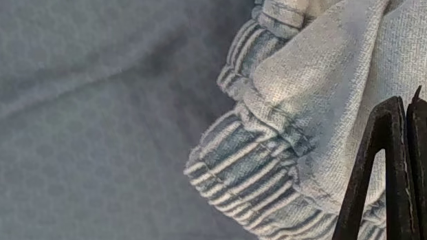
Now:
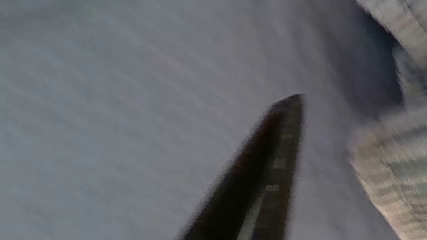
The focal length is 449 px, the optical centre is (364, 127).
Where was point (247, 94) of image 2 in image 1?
[146, 181]
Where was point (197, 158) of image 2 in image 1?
out of view
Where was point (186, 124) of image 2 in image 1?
[97, 218]
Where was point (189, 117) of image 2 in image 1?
[98, 211]
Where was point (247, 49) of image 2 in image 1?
[138, 144]
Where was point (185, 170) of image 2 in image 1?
out of view
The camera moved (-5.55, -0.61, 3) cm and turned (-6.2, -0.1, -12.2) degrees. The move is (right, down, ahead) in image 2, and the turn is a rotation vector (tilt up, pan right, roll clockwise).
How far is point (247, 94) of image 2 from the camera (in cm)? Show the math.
Same point in image 1: (146, 181)
Lens distortion: small
Without the rotation = (146, 181) rotated by (6.2, 0.1, 12.2) degrees = (146, 86)
Shift in x = 146 - 247 = -101 px
Pixels from centre = 146 - 364 = -218 px
Depth = (focal length · move right - pixels from centre · move ahead) / shift = (449 · (-5.55) - (-218) · 3) / (-101) = (-2491.95 - (-654)) / (-101) = -1837.95 / (-101) = 18.2 cm
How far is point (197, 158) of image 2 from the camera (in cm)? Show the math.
Same point in image 1: out of view, so can't triangulate
Depth ≈ 18.1 cm
